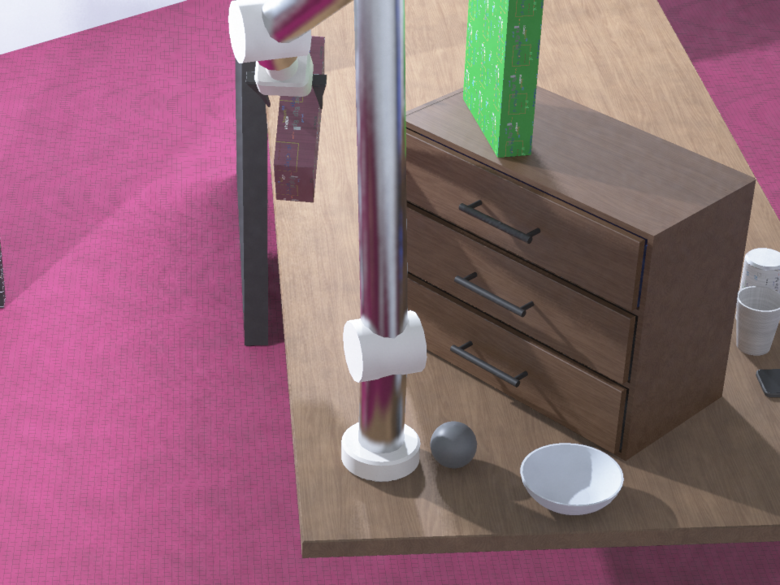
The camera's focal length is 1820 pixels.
1. Determine whether the box at (299, 138) is positioned at a distance of less than 4 metres from the camera. Write 1 for yes and 0 for no.
1
2. the depth at the surface at (733, 266)?
2.63 metres
3. The ball at (453, 444) — depth?
2.56 metres
